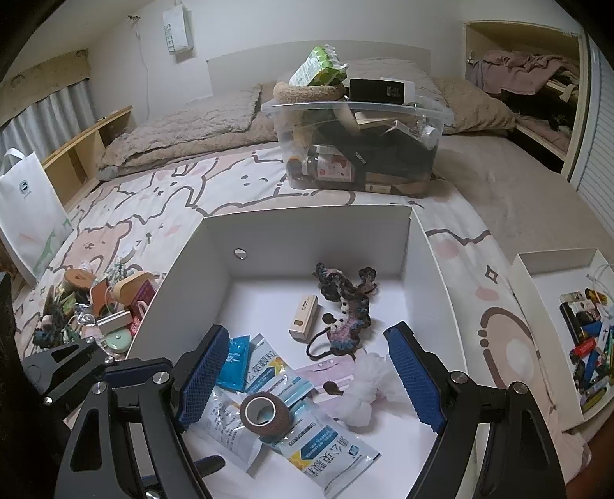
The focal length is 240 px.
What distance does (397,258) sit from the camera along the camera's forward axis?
302 millimetres

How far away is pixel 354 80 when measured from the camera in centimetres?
35.7

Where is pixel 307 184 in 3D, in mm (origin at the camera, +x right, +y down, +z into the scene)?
(0, -150, 541)

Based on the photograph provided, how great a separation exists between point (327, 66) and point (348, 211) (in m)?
0.317

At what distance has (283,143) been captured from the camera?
1.656ft

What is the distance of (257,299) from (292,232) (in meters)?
0.108

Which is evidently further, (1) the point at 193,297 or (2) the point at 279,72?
(2) the point at 279,72

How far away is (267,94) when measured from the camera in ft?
3.104

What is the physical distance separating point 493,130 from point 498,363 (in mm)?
1012

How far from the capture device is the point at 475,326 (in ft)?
0.804

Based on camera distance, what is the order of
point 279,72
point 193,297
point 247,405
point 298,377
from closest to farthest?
1. point 247,405
2. point 298,377
3. point 193,297
4. point 279,72

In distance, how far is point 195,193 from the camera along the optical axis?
59.7 centimetres

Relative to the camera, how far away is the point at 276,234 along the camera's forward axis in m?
0.303

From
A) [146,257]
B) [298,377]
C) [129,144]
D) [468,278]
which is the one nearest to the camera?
[298,377]

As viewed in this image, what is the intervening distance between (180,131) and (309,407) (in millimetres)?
1047

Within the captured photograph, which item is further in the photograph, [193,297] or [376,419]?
[193,297]

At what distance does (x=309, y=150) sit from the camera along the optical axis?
0.488 m

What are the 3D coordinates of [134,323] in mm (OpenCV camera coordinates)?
(-287, 117, 308)

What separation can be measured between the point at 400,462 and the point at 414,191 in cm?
49.3

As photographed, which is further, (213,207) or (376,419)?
(213,207)

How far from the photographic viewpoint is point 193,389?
0.069 m

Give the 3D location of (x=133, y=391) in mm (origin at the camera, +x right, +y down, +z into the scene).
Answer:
(-64, 51, 59)

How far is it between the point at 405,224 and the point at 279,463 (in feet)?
0.978
